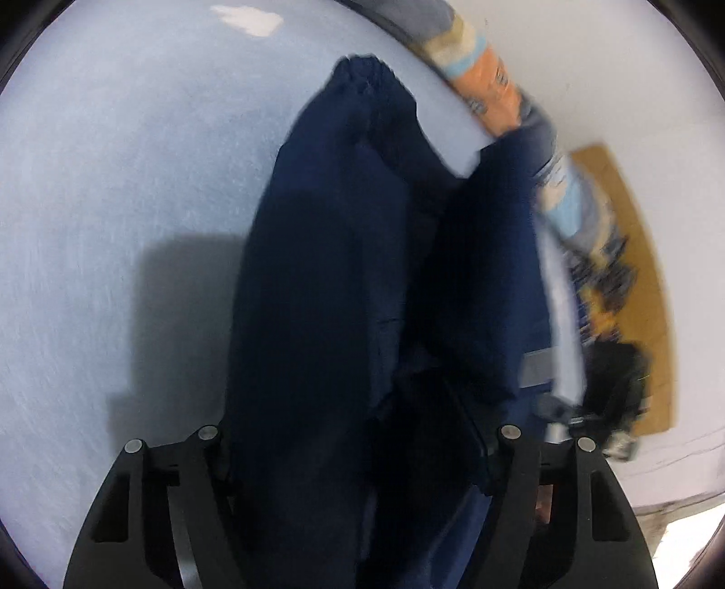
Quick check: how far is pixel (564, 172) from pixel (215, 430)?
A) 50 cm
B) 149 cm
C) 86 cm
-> C) 86 cm
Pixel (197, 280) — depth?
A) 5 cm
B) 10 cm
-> B) 10 cm
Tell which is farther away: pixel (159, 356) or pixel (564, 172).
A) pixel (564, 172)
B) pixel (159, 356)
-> A) pixel (564, 172)
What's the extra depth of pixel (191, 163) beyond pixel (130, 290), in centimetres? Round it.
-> 2 cm
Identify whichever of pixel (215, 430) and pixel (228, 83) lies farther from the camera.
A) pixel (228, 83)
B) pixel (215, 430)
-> A) pixel (228, 83)
